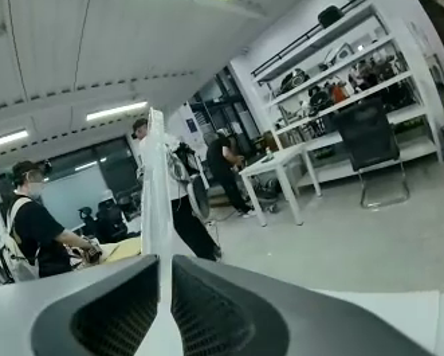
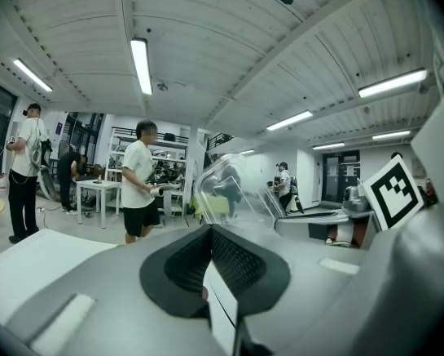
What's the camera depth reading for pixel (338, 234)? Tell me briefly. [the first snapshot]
1.83 metres, roughly.
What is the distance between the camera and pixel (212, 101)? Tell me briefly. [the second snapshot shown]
Pixel (212, 101) sits about 2.61 metres away.
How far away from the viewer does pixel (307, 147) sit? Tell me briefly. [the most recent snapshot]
Close to 4.52 metres.
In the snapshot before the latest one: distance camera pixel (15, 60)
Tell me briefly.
Pixel (15, 60) sits about 1.20 metres away.
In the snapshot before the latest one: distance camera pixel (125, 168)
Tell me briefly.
4.72 metres, roughly.
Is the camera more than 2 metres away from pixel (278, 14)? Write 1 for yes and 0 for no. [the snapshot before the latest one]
1
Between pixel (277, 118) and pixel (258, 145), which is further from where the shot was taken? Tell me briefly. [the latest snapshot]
I think pixel (258, 145).
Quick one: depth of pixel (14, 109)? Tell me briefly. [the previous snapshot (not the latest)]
Roughly 1.77 metres.
